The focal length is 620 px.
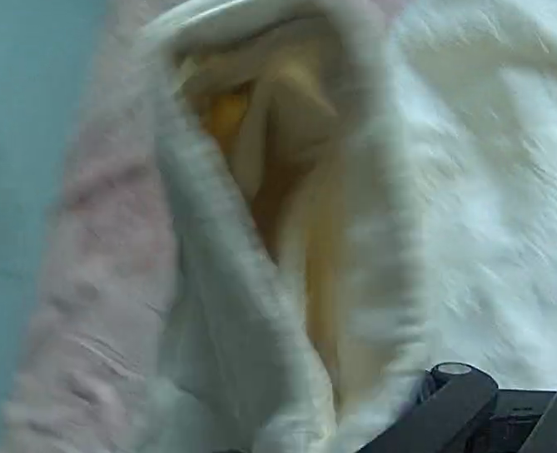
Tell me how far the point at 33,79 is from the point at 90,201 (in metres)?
0.48

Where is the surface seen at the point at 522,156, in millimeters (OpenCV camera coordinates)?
(65, -17, 155)

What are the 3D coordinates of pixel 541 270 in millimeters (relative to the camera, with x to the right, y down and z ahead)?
(61, 10, 135)

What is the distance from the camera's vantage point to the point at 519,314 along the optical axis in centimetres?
13.8

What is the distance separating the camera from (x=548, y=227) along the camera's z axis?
0.440 feet

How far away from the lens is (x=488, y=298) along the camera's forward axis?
0.483ft

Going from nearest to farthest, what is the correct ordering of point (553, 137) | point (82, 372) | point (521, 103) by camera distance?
1. point (553, 137)
2. point (521, 103)
3. point (82, 372)

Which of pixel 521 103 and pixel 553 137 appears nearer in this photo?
pixel 553 137

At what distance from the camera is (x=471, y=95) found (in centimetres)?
17.6

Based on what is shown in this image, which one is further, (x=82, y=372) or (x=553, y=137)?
(x=82, y=372)

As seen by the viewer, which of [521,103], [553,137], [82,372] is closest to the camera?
[553,137]

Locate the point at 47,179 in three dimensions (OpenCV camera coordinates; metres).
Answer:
(-0.298, -0.061, 0.769)

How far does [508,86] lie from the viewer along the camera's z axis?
16.5cm

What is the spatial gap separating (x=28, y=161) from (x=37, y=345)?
0.44 m

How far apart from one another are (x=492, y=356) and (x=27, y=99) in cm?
74.5

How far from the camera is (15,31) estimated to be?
74.3 centimetres

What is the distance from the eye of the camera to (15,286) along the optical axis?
0.74 metres

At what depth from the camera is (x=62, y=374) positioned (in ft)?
1.08

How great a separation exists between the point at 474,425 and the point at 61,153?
774 millimetres

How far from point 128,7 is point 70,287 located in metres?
0.20

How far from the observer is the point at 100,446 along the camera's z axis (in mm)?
275
